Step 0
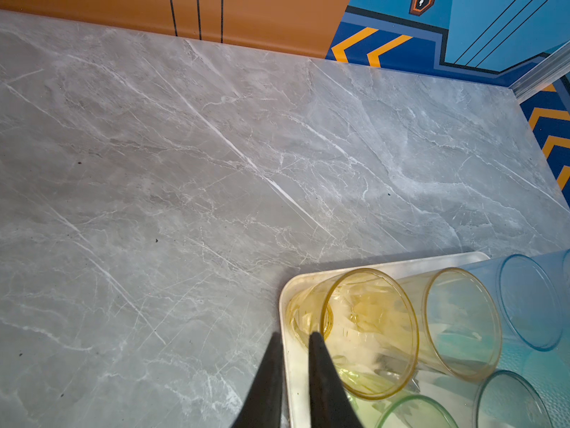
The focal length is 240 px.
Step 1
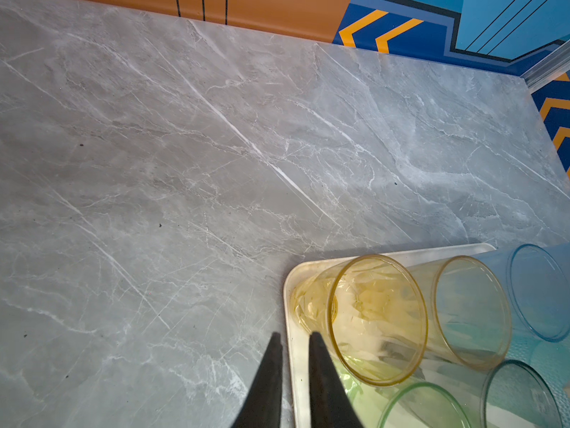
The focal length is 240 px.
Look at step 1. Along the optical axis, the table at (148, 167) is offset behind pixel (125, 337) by 1.9 in.
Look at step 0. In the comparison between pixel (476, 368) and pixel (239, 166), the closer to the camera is pixel (476, 368).
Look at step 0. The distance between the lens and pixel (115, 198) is 11.6 in.
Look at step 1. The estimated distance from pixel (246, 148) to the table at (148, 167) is 4.8 in.
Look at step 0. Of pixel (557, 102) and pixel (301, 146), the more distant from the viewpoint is pixel (557, 102).
